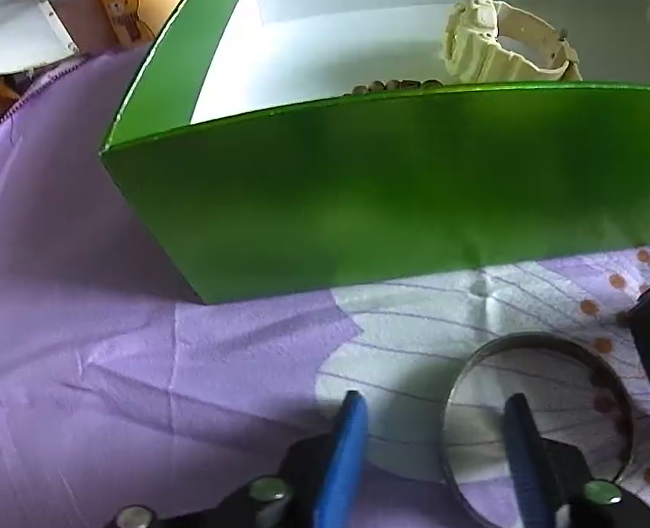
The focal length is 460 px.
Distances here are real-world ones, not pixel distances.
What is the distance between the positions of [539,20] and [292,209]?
17.6cm

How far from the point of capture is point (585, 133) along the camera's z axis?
9.4 cm

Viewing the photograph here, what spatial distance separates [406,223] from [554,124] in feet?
0.157

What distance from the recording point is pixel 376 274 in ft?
0.477

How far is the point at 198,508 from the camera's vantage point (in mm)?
118

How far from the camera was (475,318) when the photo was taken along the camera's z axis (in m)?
0.136

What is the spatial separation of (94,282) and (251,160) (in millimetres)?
110

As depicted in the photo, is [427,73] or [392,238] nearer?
[392,238]

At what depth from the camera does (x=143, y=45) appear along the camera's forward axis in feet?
0.967

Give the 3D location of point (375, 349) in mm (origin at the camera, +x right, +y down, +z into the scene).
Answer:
(15, 26, 136)

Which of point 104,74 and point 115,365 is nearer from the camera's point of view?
point 115,365

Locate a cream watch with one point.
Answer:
(508, 39)

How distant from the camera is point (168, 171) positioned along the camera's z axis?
0.103 m

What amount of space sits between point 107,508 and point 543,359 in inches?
5.83

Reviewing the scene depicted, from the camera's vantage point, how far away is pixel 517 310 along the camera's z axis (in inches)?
5.29

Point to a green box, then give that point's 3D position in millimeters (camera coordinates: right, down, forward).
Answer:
(494,188), at (43, -20, 111)

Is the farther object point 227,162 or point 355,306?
point 355,306

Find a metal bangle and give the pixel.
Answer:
(538, 412)

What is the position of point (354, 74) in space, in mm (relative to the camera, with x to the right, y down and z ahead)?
(11, -95, 217)

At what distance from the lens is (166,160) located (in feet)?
0.330
